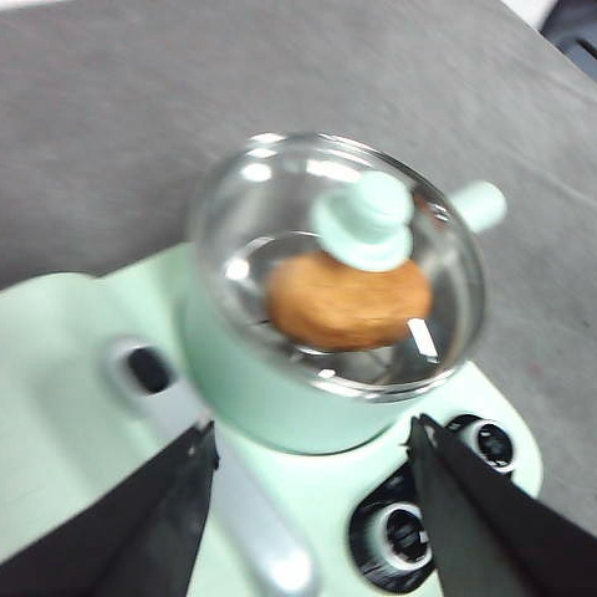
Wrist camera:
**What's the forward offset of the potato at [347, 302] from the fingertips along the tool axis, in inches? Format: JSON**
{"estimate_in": 6.3}

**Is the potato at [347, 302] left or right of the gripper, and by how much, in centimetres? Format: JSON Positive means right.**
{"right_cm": 1.6}

